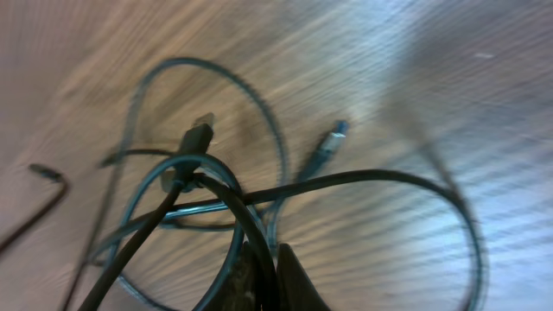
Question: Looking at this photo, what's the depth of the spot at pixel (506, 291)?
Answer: That's 14.5 centimeters.

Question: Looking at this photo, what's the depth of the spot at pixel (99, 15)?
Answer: That's 20.6 centimeters.

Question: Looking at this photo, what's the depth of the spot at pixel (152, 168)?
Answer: That's 24.1 centimeters.

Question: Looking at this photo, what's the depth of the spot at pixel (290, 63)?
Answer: That's 15.4 centimeters.

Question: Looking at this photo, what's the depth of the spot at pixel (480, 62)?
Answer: That's 11.7 centimeters.

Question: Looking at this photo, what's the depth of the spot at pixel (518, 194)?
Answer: That's 12.8 centimeters.

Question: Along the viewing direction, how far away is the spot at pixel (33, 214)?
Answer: Somewhere near 41.2 centimeters.

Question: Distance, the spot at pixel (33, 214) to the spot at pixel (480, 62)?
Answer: I get 54.9 centimeters.

